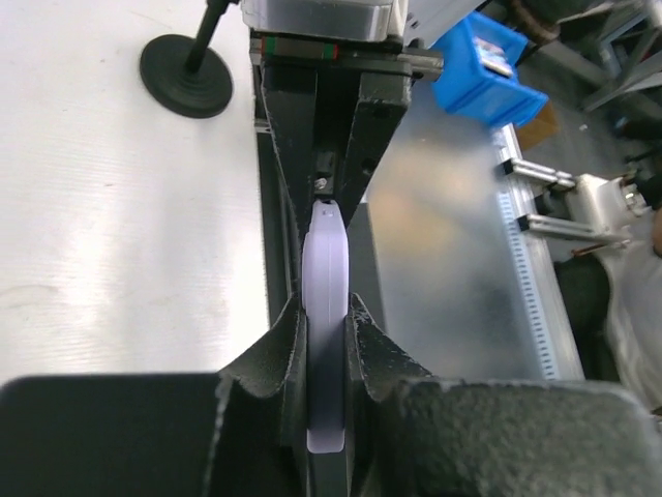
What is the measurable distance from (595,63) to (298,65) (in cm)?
471.3

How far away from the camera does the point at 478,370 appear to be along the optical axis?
62.0cm

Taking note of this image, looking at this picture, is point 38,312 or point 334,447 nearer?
point 334,447

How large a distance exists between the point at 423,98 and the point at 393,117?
661 millimetres

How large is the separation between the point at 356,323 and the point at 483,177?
0.769 m

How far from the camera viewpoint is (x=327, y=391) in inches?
4.63

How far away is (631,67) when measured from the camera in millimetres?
3664

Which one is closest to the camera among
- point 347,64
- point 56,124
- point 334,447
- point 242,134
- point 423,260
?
point 334,447

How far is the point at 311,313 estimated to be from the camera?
0.387ft

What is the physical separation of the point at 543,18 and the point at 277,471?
84.26 inches

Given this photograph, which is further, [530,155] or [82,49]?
[530,155]

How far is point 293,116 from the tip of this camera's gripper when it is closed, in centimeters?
8.1

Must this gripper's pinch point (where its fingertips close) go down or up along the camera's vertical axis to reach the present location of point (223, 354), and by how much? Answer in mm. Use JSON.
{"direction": "down", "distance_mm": 87}

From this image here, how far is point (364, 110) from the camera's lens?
0.168 meters

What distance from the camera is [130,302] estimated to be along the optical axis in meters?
0.393

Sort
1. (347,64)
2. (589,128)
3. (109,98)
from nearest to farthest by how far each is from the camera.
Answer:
(347,64)
(109,98)
(589,128)

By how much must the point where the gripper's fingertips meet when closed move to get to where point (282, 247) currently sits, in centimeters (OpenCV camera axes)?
(-6.2, -2.6, 36.1)

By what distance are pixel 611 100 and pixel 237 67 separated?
4.826 metres

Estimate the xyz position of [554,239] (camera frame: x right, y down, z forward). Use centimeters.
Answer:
(48.7, -3.4, 88.6)

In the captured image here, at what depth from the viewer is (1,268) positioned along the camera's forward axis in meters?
0.346

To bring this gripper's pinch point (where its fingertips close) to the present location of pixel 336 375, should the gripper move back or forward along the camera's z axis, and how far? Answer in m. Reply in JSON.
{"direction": "back", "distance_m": 0.031}

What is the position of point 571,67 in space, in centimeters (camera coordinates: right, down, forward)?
(220.5, -173.1, 371.5)

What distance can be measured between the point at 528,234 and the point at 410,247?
0.336 meters

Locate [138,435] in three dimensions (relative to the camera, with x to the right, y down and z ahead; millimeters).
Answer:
(-15, 14, 31)

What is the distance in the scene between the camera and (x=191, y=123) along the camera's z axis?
1.611 feet

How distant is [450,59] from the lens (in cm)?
75.6

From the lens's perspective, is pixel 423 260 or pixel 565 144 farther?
pixel 565 144
